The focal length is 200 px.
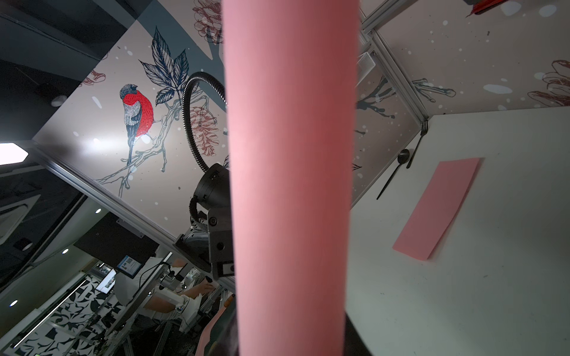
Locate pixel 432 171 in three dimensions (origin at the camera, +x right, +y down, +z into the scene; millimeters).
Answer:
(452, -14, 619)

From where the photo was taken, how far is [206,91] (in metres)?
0.687

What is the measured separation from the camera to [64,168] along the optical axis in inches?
24.41

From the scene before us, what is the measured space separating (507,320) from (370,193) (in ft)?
1.524

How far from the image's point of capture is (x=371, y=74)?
787mm

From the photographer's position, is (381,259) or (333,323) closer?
(333,323)

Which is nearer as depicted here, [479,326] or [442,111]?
[479,326]

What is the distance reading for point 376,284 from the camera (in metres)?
0.520

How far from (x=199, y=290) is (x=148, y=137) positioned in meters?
1.070

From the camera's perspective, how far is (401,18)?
0.632m

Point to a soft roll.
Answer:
(290, 184)

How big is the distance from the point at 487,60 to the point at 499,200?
37.3cm

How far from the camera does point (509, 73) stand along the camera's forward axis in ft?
1.736

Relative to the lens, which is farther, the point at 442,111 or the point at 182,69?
the point at 442,111

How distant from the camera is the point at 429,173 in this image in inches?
24.38

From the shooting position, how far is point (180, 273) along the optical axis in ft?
2.894

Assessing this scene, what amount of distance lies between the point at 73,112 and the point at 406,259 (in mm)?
1037

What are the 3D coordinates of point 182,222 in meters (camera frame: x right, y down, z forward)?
(-0.390, 0.164, 0.752)
